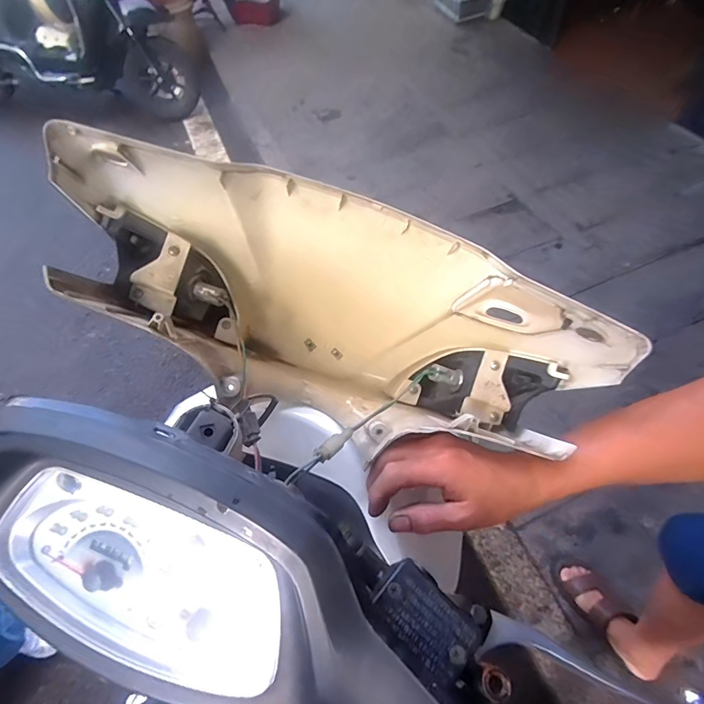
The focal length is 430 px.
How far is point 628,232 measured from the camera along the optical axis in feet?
5.52

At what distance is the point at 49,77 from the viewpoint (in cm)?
213.3

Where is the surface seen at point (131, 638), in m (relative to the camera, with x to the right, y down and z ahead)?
(-0.121, 0.157, 0.233)

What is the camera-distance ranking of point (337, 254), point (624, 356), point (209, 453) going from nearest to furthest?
point (209, 453) < point (624, 356) < point (337, 254)

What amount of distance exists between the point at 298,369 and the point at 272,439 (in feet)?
0.29

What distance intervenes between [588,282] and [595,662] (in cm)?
116.0

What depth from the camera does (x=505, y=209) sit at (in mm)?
1832

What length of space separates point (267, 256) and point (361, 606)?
32.1 centimetres

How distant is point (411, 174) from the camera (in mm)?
2042

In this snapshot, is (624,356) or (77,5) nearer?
(624,356)

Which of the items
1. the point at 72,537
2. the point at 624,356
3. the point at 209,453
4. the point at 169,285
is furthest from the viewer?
the point at 169,285

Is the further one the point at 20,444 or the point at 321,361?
the point at 321,361

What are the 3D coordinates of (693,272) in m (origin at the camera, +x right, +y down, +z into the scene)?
(1.216, -0.282, 1.521)

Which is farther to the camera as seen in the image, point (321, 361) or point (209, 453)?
point (321, 361)

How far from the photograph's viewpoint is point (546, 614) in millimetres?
1007

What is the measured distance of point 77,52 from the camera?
6.727 feet

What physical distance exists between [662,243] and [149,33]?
8.598ft

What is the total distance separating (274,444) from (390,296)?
7.49 inches

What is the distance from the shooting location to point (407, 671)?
194 millimetres

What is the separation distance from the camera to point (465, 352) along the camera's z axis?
0.42 metres

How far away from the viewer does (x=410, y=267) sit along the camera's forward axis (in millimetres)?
410

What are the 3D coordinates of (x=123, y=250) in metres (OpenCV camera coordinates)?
(-0.197, -0.088, 0.369)

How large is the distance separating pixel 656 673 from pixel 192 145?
261.2 cm
